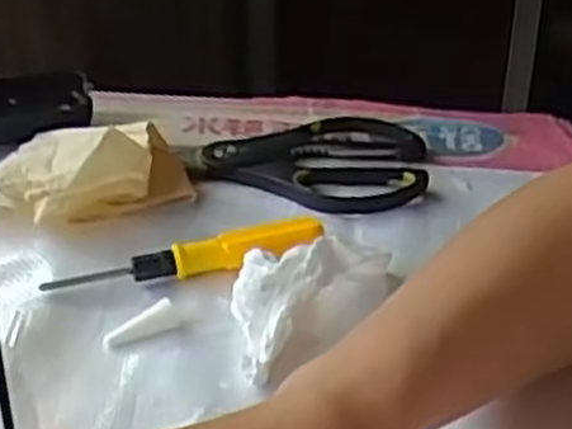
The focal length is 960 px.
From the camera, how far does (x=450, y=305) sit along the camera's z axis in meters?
0.333

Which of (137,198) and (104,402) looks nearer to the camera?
(104,402)

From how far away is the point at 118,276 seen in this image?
0.484m

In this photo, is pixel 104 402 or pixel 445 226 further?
pixel 445 226

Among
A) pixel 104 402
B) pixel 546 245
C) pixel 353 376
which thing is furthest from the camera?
pixel 104 402

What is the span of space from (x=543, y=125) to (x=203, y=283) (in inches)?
11.05

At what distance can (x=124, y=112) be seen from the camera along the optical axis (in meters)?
0.659

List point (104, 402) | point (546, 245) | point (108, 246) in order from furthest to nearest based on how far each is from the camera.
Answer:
point (108, 246), point (104, 402), point (546, 245)

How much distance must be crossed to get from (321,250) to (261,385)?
0.071 m

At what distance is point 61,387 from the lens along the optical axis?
1.386 feet

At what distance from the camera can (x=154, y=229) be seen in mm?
543

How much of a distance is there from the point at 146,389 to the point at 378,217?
0.176 m

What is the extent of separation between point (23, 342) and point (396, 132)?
0.278m

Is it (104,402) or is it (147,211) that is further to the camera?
(147,211)

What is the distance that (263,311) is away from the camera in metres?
0.440

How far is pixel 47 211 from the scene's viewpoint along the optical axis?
51.7 cm

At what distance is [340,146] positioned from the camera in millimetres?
598

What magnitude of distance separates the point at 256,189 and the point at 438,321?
25.4 centimetres

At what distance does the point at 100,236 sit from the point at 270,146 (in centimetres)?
12.3

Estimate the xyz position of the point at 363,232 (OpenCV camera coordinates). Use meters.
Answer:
(0.043, 0.010, 0.529)

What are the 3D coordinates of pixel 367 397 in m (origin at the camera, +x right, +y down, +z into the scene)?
(0.024, 0.054, 0.284)

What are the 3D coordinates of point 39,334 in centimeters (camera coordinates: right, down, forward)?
(-11.4, 5.6, 45.1)

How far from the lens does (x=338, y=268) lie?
0.460 m
